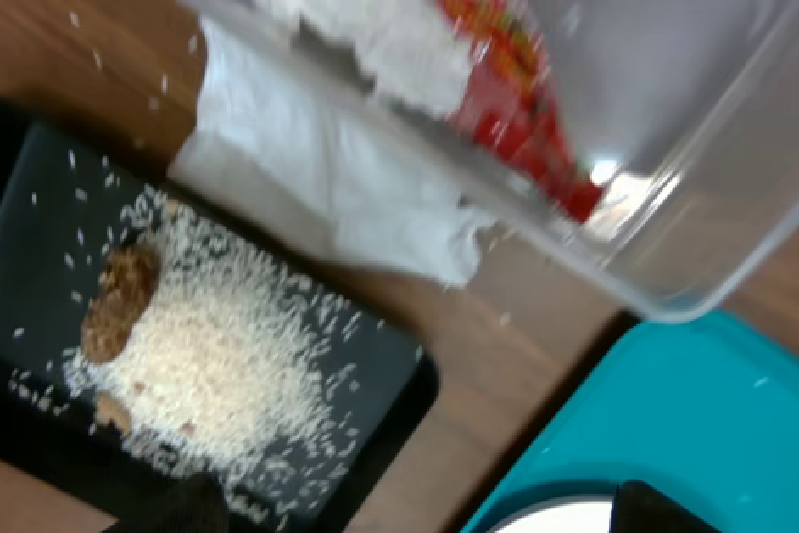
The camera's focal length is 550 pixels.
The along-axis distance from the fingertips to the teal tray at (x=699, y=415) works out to 20 centimetres.
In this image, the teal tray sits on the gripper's right.
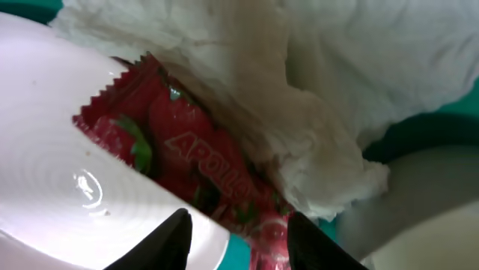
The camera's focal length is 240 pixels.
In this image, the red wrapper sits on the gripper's left.
